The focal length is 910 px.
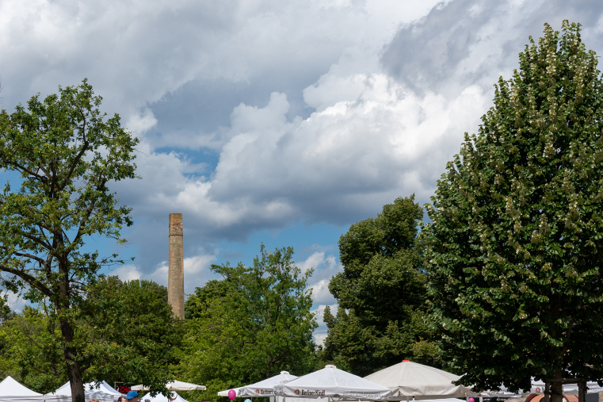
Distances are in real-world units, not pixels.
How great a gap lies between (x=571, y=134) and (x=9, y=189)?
1822 cm

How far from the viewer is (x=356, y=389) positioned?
23.3m

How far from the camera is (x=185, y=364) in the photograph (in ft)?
181

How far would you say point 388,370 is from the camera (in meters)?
25.9

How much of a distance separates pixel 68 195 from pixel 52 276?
2.76 metres

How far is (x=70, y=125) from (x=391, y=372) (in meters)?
13.4

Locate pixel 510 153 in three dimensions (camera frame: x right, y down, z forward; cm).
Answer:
(430, -97, 1944)

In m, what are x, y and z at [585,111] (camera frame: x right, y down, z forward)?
(5.81, -1.83, 19.53)

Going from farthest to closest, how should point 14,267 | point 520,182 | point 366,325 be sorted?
point 366,325 → point 14,267 → point 520,182

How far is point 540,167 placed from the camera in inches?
746

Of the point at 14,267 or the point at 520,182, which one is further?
the point at 14,267

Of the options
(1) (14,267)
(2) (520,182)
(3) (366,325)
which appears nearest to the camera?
(2) (520,182)

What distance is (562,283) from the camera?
1777cm

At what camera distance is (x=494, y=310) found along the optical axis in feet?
60.9

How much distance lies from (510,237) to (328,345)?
37.7m

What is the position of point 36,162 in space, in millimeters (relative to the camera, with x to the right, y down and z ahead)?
(-8873, -1311, 29653)

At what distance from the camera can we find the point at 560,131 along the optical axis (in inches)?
751

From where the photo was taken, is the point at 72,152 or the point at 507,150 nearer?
the point at 507,150

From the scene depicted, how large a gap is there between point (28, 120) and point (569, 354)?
62.5 feet

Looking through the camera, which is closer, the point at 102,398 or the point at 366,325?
the point at 102,398

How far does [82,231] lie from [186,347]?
29.9 m

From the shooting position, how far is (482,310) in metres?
18.3

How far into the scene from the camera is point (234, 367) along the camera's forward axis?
49825mm
